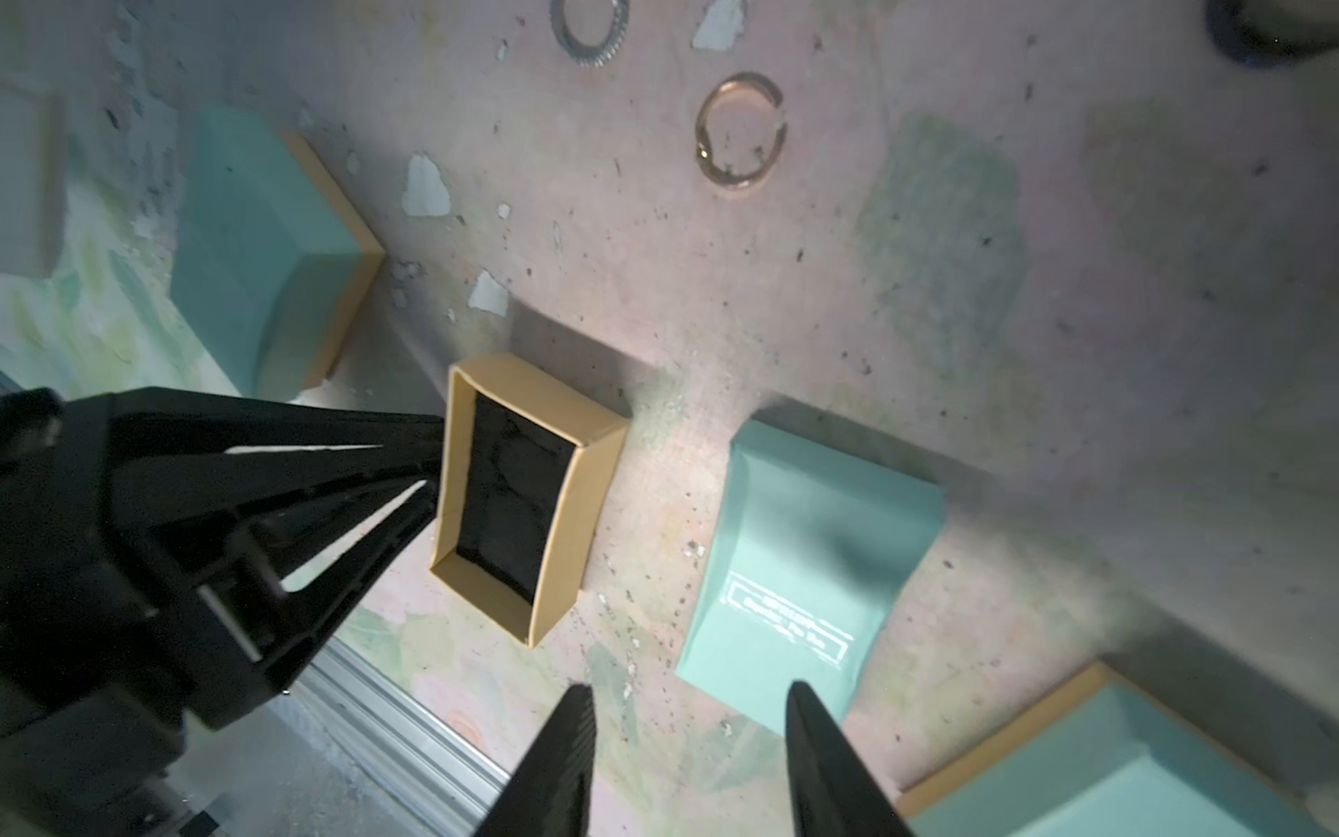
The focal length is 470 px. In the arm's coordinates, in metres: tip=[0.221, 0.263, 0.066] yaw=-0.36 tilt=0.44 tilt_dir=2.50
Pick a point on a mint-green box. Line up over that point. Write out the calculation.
Mint-green box: at (812, 565)
Going straight down, the gripper lands at: (737, 585)
Gap right in the image: about 0.018 m
Gap up in the image: about 0.011 m
Image right, in the arm's axes = (cos(yaw), sin(yaw)) = (cos(-0.36), sin(-0.36)) = (0.936, -0.352)
Image up, in the arm's axes = (-sin(yaw), cos(yaw)) = (0.352, 0.936)
Move = gap right * image right + gap up * image up = 0.018 * (0.936, -0.352) + 0.011 * (0.352, 0.936) = (0.021, 0.004) m
Goal = tip + move = (0.221, 0.263) + (0.021, 0.004) = (0.242, 0.267) m
Distance to move = sqrt(0.021^2 + 0.004^2) = 0.021 m
Lined up before moving (within 0.02 m)? 0.021 >= 0.02, so no
